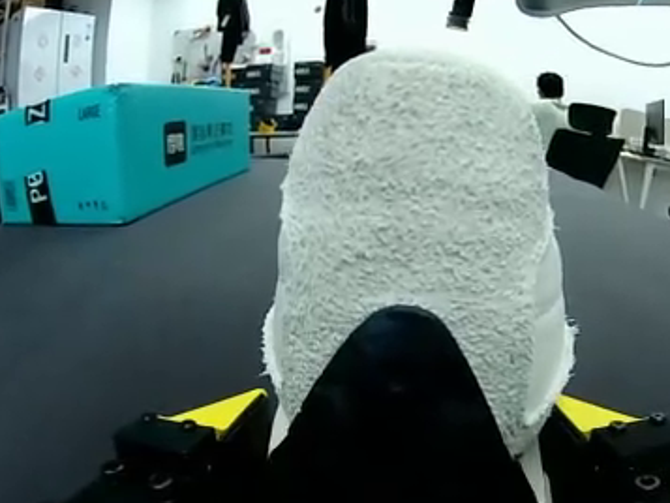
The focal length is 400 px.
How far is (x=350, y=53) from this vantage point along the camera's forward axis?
6.998ft

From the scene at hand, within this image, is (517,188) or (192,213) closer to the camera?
(517,188)

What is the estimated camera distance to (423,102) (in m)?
0.06

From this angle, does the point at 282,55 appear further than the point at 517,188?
Yes

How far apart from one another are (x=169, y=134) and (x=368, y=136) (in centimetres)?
48.4

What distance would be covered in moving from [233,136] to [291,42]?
9.039 ft

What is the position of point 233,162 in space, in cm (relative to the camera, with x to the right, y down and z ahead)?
(-18.4, -15.6, 68.2)

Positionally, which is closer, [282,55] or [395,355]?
[395,355]

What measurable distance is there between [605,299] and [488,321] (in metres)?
0.22

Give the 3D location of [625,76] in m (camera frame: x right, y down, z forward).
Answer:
(2.415, -1.540, 2.467)

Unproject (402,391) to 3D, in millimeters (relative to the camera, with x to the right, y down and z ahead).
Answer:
(11, 24, 63)

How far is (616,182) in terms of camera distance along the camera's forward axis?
2.56 metres

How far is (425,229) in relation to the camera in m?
0.07

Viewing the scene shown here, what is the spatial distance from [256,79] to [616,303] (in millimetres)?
2891

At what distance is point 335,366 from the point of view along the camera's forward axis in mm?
68

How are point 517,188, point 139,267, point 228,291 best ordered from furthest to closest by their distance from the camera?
point 139,267 → point 228,291 → point 517,188

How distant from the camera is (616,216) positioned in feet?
1.43

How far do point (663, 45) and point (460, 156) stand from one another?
4.04 meters

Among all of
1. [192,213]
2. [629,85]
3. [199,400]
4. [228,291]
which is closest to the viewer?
[199,400]

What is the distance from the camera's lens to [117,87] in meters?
0.36

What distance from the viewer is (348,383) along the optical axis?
0.07 metres

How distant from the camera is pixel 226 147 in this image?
64.8cm

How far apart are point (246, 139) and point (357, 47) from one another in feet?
5.70
